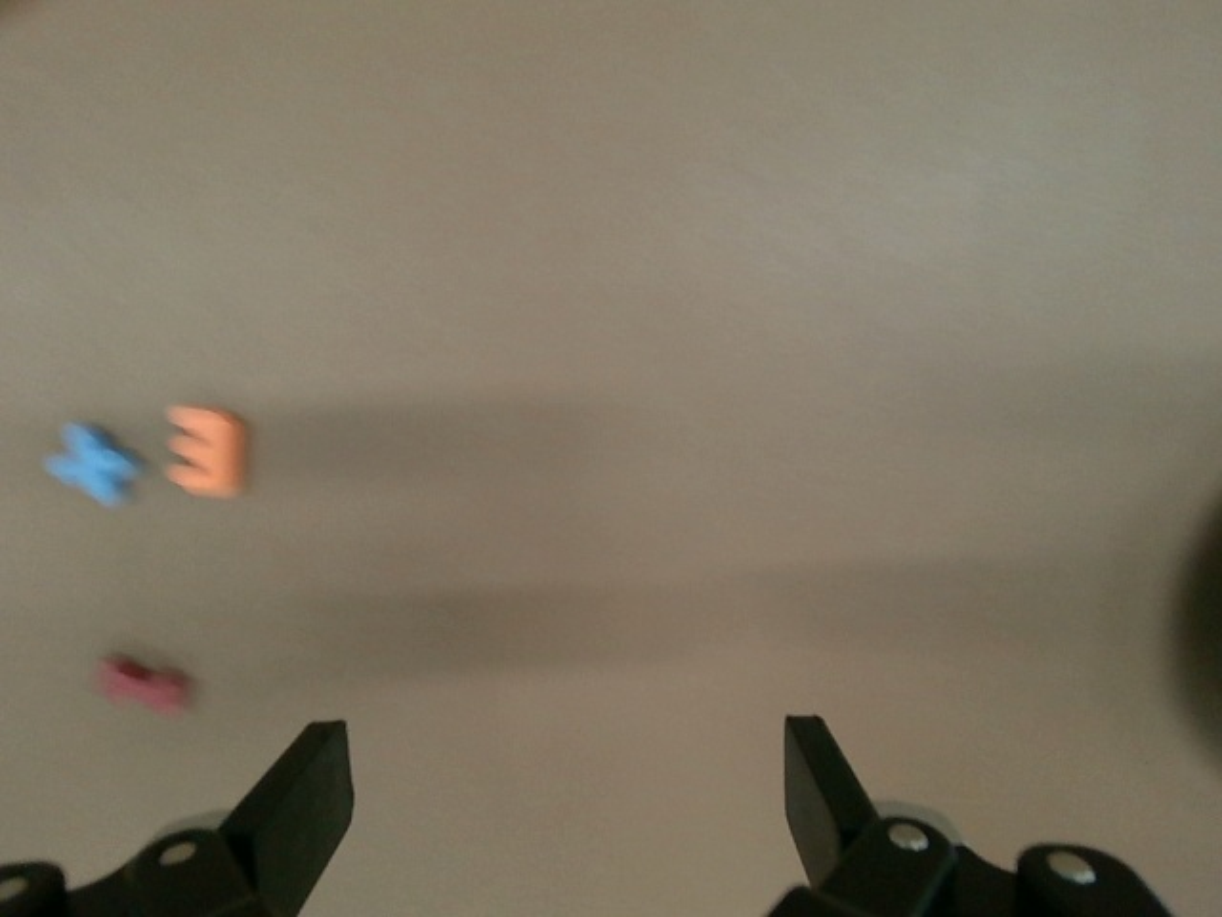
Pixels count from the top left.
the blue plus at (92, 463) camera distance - 28.9 cm
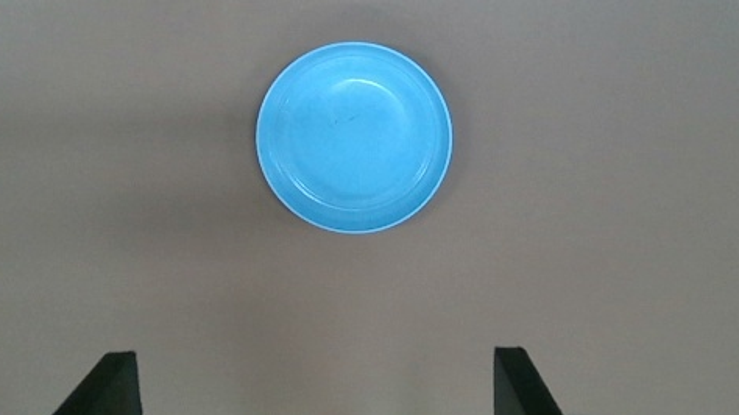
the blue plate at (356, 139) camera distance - 63.0 cm
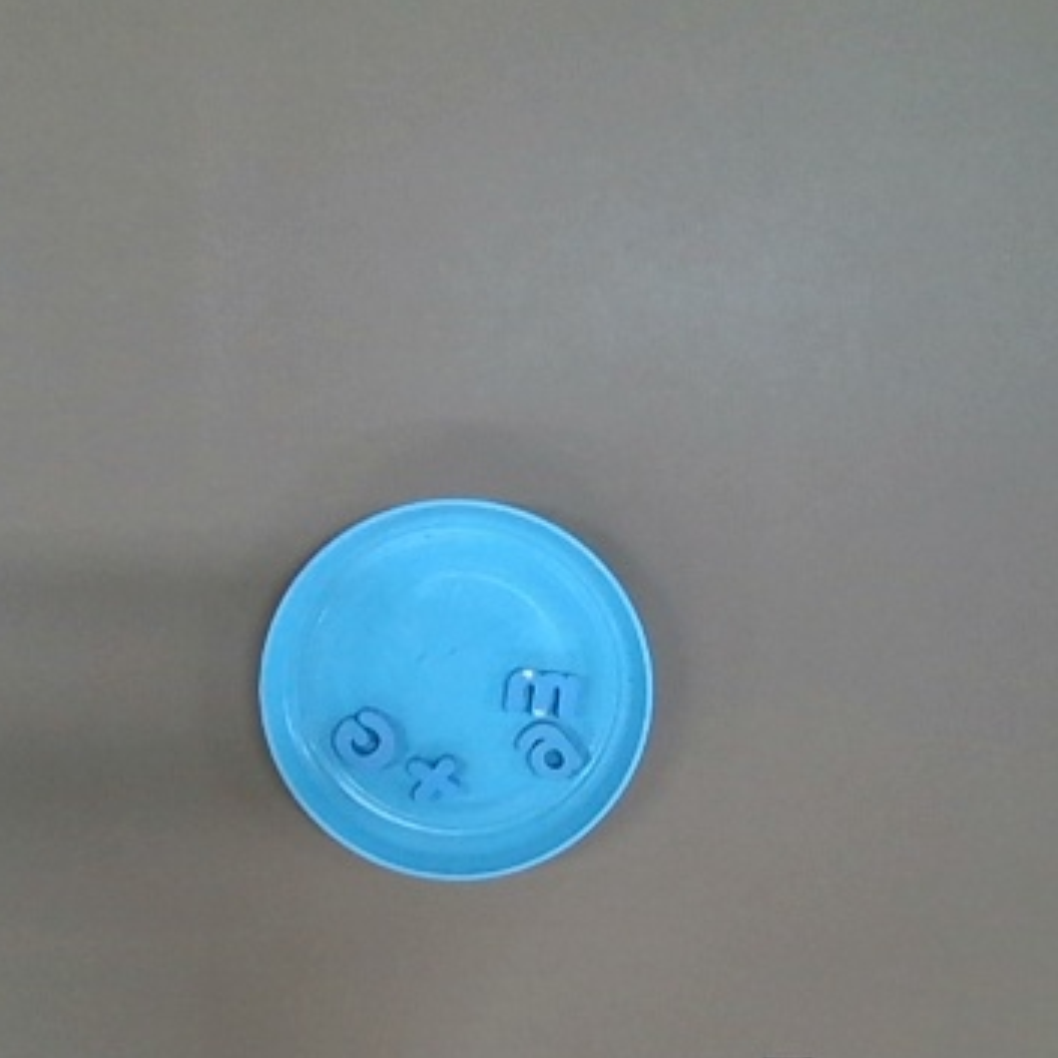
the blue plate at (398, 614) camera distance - 59.7 cm
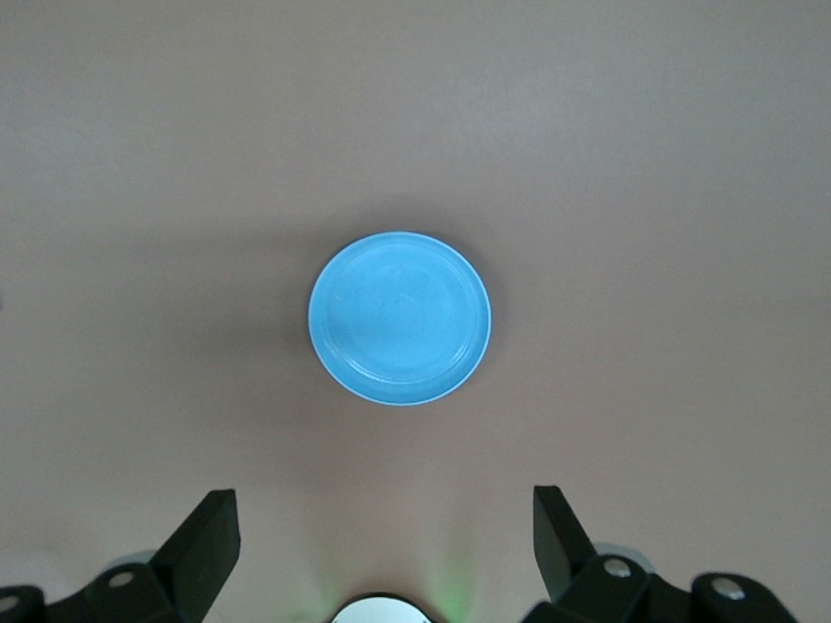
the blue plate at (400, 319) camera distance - 56.6 cm
